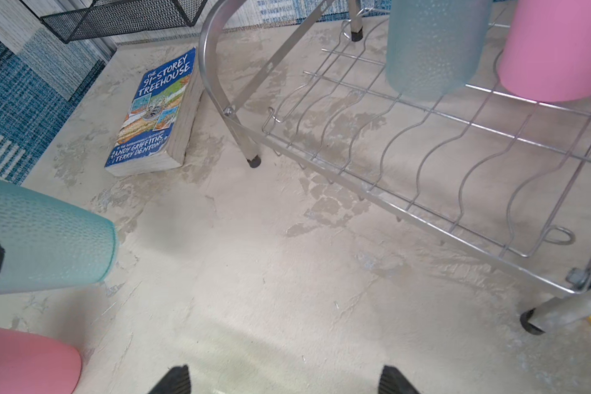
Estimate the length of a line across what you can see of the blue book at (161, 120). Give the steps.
Actual size ≈ 21.0 cm
Edge pixels: (140, 172), (192, 48)
Size in pixels = √((192 − 140)² + (172 − 48)²) = 134 px
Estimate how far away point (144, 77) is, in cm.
50.4
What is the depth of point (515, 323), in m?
0.213
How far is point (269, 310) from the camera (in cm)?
27.9
